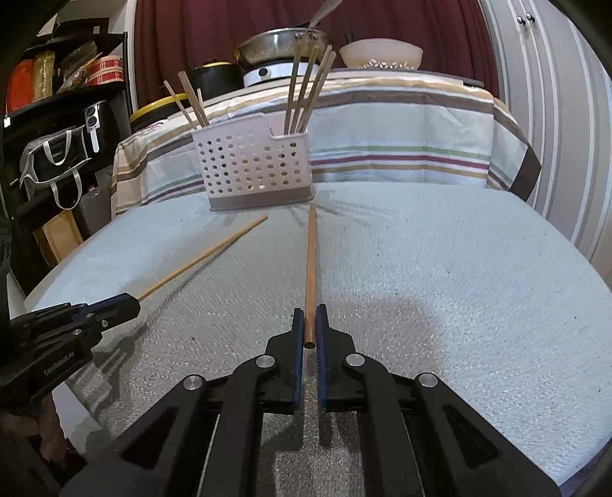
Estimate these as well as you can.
Input: I'd like the distance from the camera to the spot at pixel (x=467, y=380). Round it. Tell me briefly.
Output: Looks like 0.10 meters.
Input: Find the depth of the spot at pixel (x=120, y=236). Round it. Tell me briefly.
Output: Roughly 0.37 meters from the viewpoint.
Input: closer one? the spot at pixel (x=284, y=451) / the spot at pixel (x=391, y=442)
Answer in a sentence.
Output: The spot at pixel (x=391, y=442) is the nearer one.
